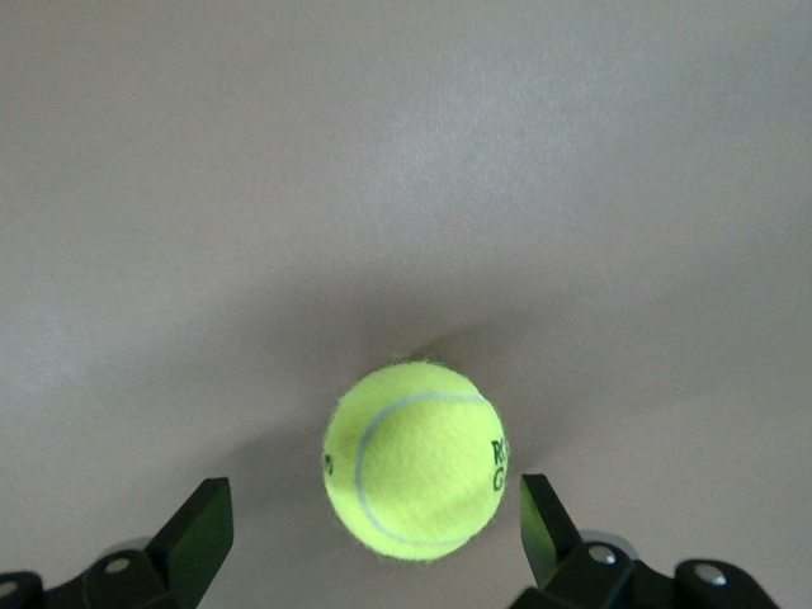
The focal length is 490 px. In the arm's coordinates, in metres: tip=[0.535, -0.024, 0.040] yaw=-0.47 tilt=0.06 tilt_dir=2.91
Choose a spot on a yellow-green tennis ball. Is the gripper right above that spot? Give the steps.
Yellow-green tennis ball: at (415, 444)
Spot straight below the gripper: (376, 485)
Gap right in the picture: about 0.013 m
Gap up in the picture: about 0.016 m
Picture right, in the arm's axes = (cos(yaw), sin(yaw)) = (cos(-0.47), sin(-0.47)) = (0.892, -0.453)
Picture up, in the arm's axes = (-sin(yaw), cos(yaw)) = (0.453, 0.892)
Move = gap right * picture right + gap up * picture up = 0.013 * (0.892, -0.453) + 0.016 * (0.453, 0.892) = (0.019, 0.008) m
Target = tip + move = (0.535, -0.024) + (0.019, 0.008) = (0.554, -0.016) m
Length of the move = sqrt(0.019^2 + 0.008^2) = 0.021 m
Lined up (within 0.02 m)? 0.021 >= 0.02, so no
